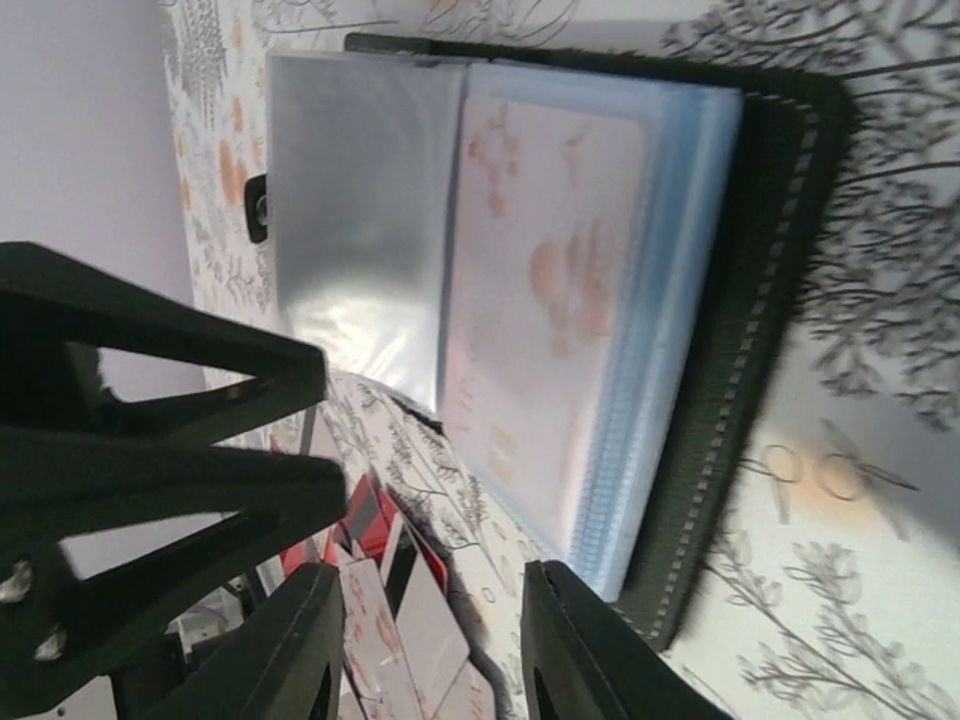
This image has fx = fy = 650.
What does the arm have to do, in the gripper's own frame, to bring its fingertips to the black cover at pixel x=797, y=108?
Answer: right: 1.8in, up: 2.6in, forward: 0.8in
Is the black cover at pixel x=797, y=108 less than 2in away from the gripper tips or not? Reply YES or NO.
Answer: NO
